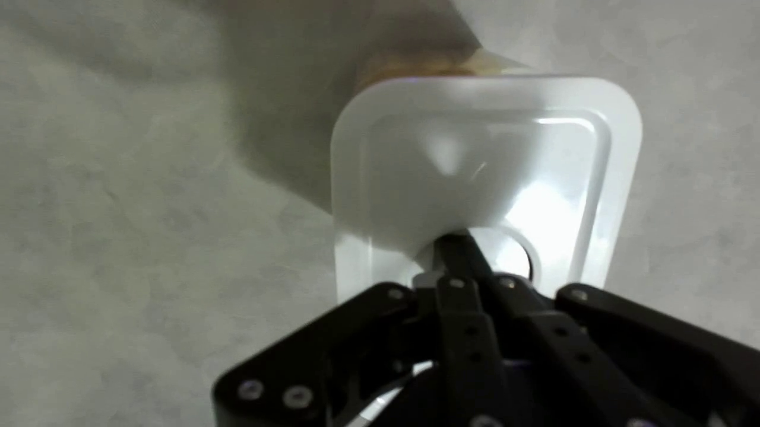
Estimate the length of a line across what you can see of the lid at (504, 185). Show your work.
Actual span ≈ 11.1 cm
Edge pixels: (331, 191), (631, 181)
Span in pixels = √((631 − 331)² + (191 − 181)²) = 300 px
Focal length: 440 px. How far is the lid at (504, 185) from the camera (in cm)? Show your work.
Depth = focal length × actual span ÷ span in pixels = 440 × 11.1 ÷ 300 = 16.3 cm
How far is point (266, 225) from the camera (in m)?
0.348
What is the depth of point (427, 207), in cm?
16.4
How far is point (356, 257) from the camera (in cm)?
17.1
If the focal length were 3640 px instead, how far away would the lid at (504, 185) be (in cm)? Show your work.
Depth = focal length × actual span ÷ span in pixels = 3640 × 11.1 ÷ 300 = 134.7 cm
